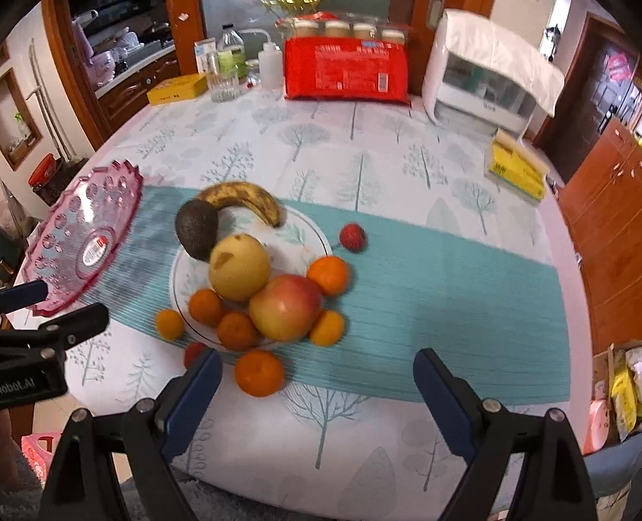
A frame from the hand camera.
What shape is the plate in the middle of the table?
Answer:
Round
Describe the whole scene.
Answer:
A table with a tree-patterned cloth and a teal strip across it holds a plate surrounded by and piled with fruit, including a banana, an avocado and several orange fruits. A pink glass dish sits to the left, and packages and bottles stand along the far edge. Dark gripper arms reach in from the lower left and lower right, and wooden furniture is visible in the background.
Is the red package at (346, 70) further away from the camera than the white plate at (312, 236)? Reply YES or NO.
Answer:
YES.
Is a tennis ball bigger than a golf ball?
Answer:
Yes, a tennis ball is bigger than a golf ball.
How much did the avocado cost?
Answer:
The photo can't tell us that.
